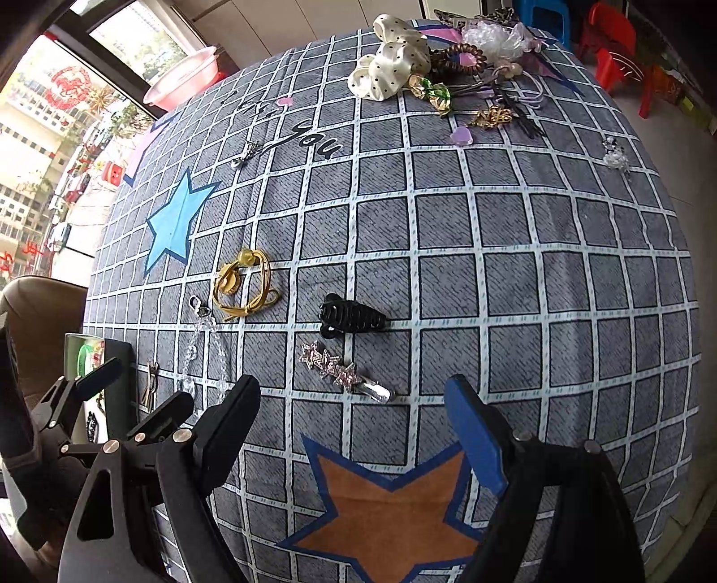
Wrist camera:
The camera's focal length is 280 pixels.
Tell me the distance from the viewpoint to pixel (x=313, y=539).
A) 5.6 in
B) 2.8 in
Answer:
A
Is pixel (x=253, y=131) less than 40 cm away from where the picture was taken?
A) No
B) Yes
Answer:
B
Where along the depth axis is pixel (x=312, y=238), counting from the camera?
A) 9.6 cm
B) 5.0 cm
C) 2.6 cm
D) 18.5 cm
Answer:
D
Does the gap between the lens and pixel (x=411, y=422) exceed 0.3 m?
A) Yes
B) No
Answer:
B
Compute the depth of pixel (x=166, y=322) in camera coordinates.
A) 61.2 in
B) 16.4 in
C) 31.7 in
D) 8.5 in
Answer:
D
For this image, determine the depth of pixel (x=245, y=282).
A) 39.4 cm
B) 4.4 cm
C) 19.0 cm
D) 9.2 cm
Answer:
C
